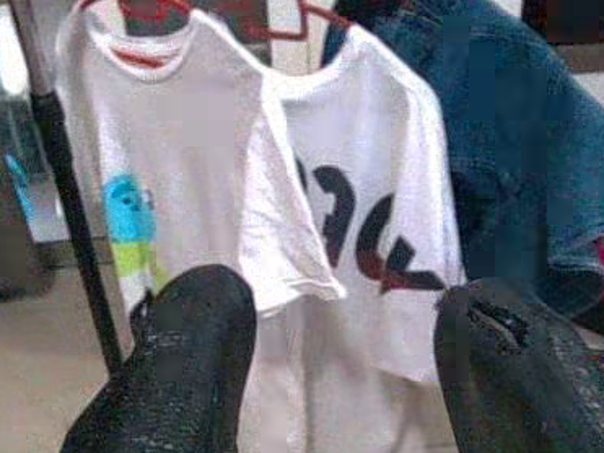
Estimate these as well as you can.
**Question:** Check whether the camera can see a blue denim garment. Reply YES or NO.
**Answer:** YES

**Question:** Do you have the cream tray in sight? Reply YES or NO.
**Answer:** NO

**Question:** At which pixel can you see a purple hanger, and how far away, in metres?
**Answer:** There isn't a purple hanger in this view.

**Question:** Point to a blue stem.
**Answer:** This photo doesn't show any blue stem.

